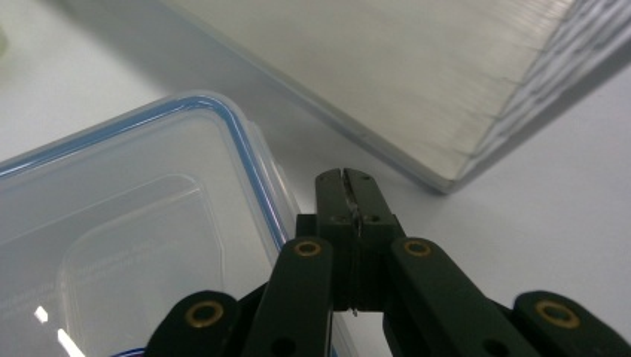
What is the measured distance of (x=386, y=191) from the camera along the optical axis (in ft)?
0.55

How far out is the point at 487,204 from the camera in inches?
6.41

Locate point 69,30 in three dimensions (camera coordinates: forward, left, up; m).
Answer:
(0.211, 0.161, 0.097)

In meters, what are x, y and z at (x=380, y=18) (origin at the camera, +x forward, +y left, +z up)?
(0.185, -0.037, 0.092)

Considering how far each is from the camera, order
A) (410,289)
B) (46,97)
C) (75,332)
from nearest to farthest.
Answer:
1. (410,289)
2. (75,332)
3. (46,97)

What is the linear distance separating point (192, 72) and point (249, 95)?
4.0 centimetres

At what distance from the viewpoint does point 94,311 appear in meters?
0.15

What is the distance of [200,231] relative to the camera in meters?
0.17

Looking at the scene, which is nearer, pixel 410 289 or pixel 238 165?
pixel 410 289

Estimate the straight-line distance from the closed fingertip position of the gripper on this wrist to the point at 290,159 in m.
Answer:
0.07

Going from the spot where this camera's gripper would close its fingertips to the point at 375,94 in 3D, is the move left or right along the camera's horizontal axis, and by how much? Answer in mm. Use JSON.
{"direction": "right", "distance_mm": 23}

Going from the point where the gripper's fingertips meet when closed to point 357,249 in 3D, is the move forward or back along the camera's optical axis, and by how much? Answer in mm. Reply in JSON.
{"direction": "back", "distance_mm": 33}

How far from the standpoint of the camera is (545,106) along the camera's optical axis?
178 millimetres

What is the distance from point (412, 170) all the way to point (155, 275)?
0.457 feet

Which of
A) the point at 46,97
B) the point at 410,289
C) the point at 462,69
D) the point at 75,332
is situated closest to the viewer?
the point at 410,289

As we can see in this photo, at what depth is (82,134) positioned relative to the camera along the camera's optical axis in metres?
0.18

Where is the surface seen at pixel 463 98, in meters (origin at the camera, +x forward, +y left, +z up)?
(0.167, -0.077, 0.041)

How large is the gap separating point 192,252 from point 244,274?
3.0 cm

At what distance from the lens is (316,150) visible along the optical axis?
0.18 meters

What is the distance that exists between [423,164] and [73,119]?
0.20 meters

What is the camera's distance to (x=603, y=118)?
0.573 feet

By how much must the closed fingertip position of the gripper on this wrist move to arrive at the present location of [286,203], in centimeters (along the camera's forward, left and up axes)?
(5.4, 2.3, -0.6)

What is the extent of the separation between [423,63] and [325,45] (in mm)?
55

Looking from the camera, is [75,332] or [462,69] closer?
[75,332]

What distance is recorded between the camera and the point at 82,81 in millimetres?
198

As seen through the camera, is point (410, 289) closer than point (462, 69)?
Yes

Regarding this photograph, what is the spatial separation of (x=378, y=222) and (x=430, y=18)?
15.3 cm
